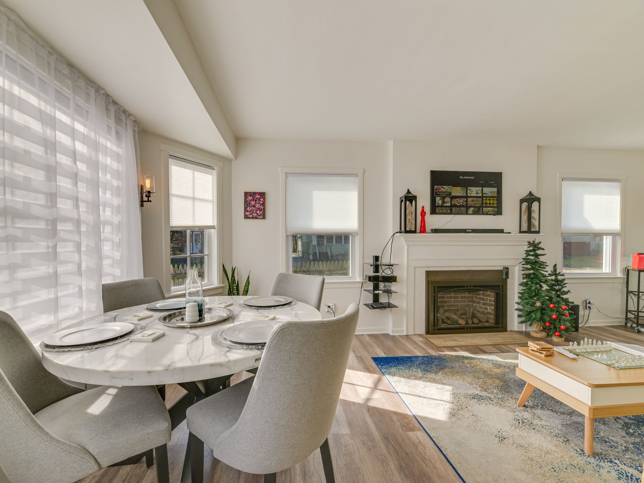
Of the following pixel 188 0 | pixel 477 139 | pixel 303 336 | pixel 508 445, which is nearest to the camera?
pixel 303 336

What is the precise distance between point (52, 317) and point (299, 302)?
1389mm

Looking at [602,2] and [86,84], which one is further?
[86,84]

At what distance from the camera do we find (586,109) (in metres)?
3.09

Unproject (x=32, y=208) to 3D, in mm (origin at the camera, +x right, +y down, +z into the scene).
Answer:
(-1454, -163, 1553)

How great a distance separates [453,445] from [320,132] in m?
3.23

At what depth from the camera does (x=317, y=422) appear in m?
1.14

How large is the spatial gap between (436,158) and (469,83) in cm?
167

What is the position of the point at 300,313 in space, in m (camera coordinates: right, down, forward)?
(-0.12, 0.40, 1.79)

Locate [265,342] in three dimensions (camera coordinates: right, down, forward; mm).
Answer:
(-229, 403, 1268)

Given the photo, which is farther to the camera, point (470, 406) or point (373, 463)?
point (470, 406)

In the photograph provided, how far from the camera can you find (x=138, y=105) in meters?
2.39

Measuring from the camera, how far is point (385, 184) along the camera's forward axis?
421 centimetres

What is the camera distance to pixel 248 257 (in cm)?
405

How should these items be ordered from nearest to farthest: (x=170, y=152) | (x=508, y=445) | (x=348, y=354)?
(x=348, y=354) → (x=508, y=445) → (x=170, y=152)

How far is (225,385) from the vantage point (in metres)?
2.22

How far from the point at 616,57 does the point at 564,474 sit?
2.57 m

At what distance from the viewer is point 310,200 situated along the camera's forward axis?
4.13 metres

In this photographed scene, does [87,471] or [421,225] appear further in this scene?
[421,225]

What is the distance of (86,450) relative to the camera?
105 centimetres

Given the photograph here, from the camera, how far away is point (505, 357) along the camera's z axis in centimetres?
333

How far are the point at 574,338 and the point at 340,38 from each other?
4.37 meters

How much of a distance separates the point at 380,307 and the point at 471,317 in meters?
1.32
